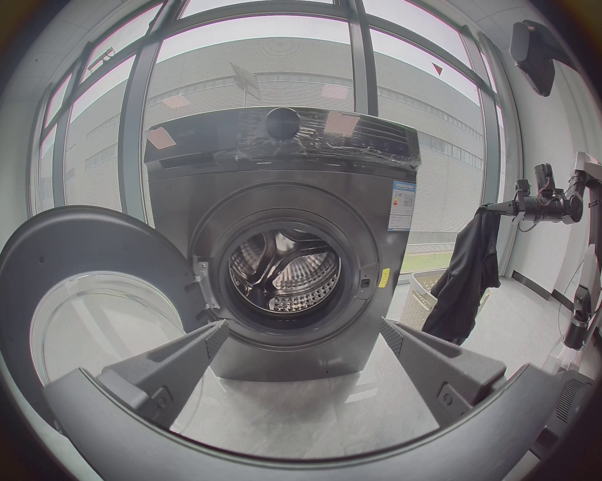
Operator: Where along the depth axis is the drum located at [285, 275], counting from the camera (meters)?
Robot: Roughly 0.644 m.
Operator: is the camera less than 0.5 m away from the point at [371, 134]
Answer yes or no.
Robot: yes
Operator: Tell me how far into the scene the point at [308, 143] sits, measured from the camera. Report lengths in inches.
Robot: Its depth is about 10.1 in.
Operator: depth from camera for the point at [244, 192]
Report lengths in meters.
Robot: Somewhere near 0.284 m.
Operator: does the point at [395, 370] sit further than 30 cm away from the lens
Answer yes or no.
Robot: yes
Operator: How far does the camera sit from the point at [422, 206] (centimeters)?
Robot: It's 100.7 cm away.
